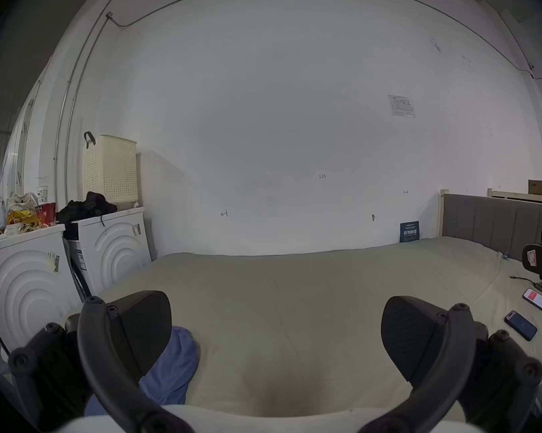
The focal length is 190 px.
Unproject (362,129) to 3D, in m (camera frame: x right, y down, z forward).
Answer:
(0.594, -0.564, 1.039)

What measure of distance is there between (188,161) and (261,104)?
0.623 meters

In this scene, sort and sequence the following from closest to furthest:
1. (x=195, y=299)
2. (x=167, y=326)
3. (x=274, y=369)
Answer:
(x=167, y=326) → (x=274, y=369) → (x=195, y=299)

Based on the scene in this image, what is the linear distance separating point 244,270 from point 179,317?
0.433 metres

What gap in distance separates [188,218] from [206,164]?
1.287 feet

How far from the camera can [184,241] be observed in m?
1.267

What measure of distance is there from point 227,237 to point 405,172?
128.8 cm

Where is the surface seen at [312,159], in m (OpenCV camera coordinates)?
(0.255, -0.350, 1.102)

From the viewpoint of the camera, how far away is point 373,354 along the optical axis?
328mm

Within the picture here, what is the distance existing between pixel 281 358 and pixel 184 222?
44.05 inches

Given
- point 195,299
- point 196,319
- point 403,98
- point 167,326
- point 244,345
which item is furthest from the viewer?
point 403,98

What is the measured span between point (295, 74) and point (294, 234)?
108.5cm

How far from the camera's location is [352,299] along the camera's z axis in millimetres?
577

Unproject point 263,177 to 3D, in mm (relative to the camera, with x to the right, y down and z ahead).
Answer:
(-47, -244, 1146)

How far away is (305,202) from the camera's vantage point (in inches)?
45.03

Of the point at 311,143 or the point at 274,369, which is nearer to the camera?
the point at 274,369

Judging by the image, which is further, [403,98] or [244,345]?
[403,98]

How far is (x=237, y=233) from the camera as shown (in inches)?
47.86

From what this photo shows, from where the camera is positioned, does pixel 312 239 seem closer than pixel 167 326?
No

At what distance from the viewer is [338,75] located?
3.258 ft

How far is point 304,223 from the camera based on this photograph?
1.162 meters

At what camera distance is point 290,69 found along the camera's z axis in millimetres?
1019

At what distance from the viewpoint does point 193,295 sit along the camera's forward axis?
0.677 meters
